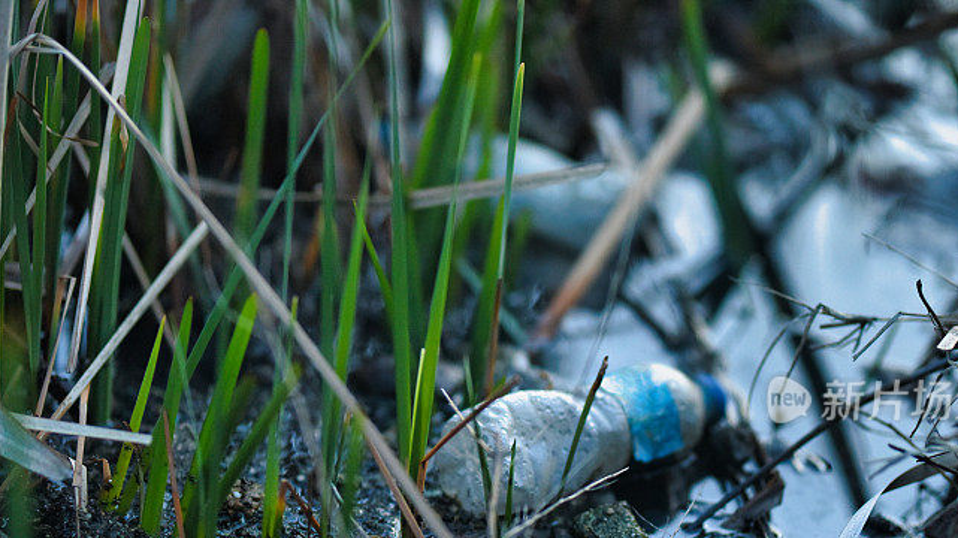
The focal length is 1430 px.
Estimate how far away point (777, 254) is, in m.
1.253
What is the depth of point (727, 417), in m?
0.980
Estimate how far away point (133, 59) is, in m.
0.755
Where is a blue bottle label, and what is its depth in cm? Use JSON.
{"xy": [647, 413], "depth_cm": 93.1}
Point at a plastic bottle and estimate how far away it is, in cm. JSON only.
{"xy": [601, 447], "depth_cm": 91.1}
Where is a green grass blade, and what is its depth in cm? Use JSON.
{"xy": [438, 301], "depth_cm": 75.6}
